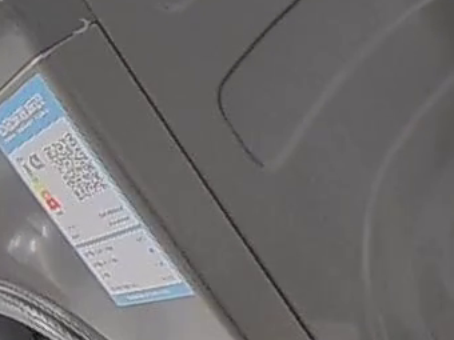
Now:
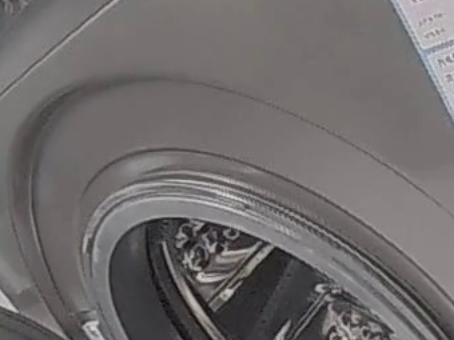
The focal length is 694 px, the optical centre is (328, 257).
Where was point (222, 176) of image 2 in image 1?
[20, 293]
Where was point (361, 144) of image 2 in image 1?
[74, 295]
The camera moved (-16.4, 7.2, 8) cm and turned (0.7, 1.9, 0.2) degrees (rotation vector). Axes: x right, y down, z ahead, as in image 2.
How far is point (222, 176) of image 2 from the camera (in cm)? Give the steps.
Same point in image 1: (20, 293)
Lens distortion: too large to triangulate
Depth ≈ 35.8 cm
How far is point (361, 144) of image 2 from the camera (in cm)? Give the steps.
Same point in image 1: (74, 295)
Lens distortion: too large to triangulate
Depth ≈ 28.2 cm
